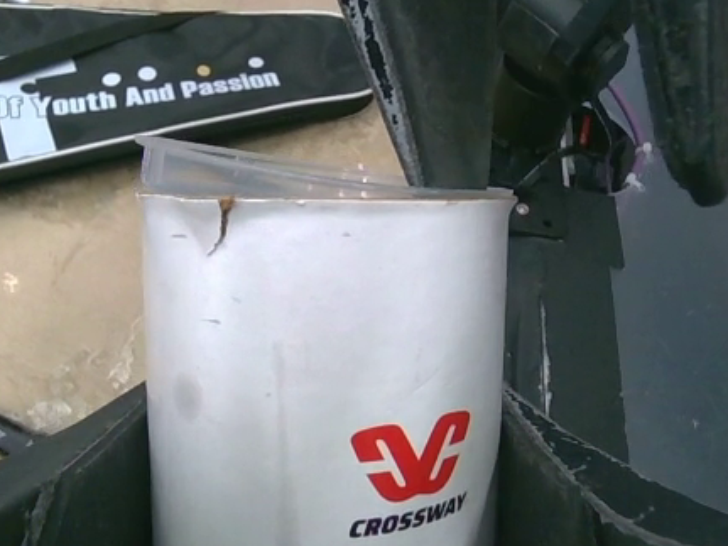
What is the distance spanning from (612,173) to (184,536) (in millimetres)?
477

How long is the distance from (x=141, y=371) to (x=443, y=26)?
321 millimetres

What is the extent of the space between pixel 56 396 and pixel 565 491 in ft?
1.10

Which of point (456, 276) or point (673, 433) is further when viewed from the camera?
point (673, 433)

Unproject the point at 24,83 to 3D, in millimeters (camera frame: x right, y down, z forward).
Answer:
(-226, -126, 437)

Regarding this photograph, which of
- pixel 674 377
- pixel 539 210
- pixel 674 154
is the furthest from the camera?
pixel 539 210

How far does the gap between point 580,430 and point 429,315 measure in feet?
1.09

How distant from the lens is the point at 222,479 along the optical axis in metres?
0.09

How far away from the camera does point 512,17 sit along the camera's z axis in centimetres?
40.3

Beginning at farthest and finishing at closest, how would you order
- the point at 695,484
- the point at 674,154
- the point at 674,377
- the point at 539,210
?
the point at 539,210 > the point at 674,377 > the point at 695,484 > the point at 674,154

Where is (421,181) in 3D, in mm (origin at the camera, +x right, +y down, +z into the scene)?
(8, -13, 93)

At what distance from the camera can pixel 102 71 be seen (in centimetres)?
45.5

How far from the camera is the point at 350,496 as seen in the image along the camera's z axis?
0.09m

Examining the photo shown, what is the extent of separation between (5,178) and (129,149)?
0.245 feet

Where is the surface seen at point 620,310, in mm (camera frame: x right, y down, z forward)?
(173, 25, 441)

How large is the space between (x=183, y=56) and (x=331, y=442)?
44.3 centimetres

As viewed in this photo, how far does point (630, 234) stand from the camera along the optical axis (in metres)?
0.48

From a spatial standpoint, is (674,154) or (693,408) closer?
(674,154)

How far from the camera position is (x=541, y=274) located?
1.461 feet

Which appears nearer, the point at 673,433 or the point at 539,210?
the point at 673,433

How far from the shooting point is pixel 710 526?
0.07 m

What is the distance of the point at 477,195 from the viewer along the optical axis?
0.320 feet

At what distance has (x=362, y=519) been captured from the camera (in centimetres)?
9.1
